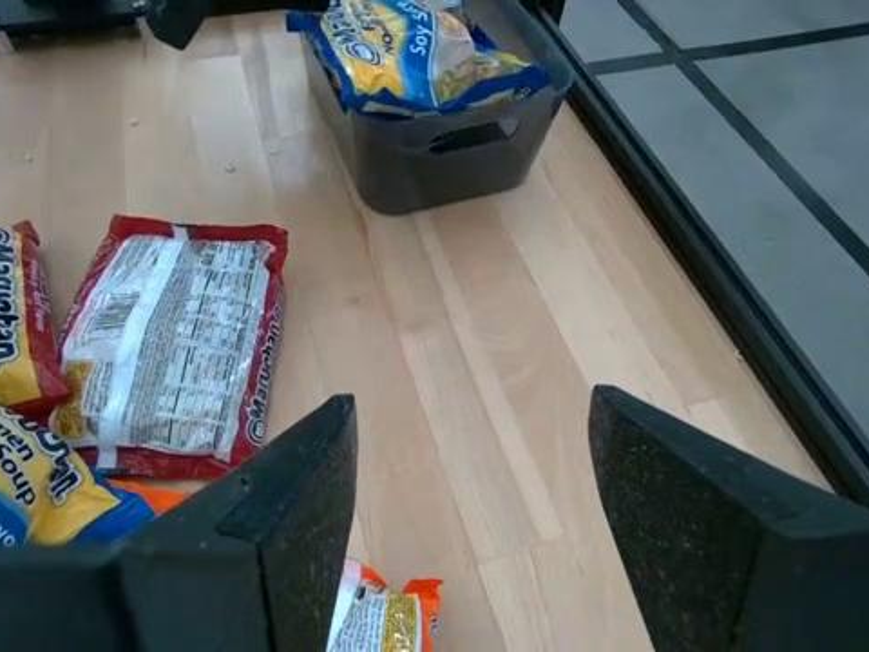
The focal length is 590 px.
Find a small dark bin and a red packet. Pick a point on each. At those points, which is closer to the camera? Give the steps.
Small dark bin: at (442, 142), depth: about 34.2 cm
Red packet: at (181, 335), depth: about 29.6 cm
Compare the depths: 29.6 < 34.2
Closer to the camera: red packet
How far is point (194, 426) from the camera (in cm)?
27.8
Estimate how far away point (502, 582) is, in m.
0.270
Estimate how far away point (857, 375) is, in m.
1.331
